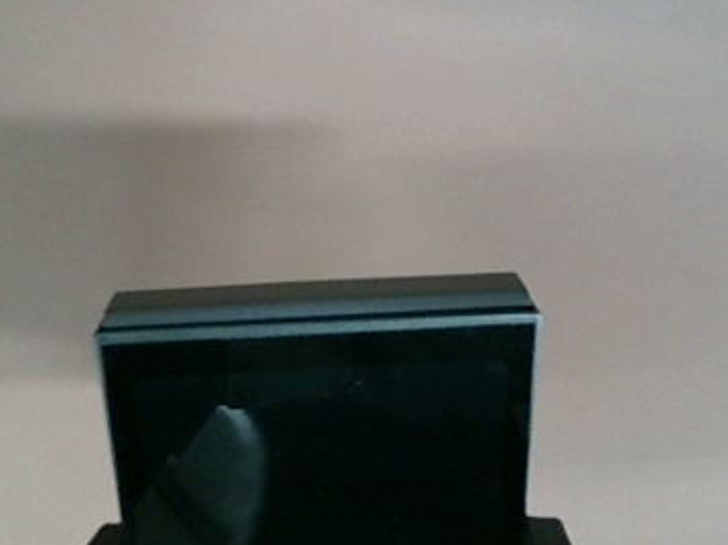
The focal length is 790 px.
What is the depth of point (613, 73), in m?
0.240
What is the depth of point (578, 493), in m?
0.339
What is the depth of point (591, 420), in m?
0.317
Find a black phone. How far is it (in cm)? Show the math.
Position in the image: (321, 438)
Endpoints: (121, 505), (524, 481)
Span in pixels = √((524 − 121)² + (505 − 481)²) = 404 px
Actual span ≈ 7.2 cm
Depth = focal length × actual span / span in pixels = 790 × 7.2 / 404 = 14.1 cm
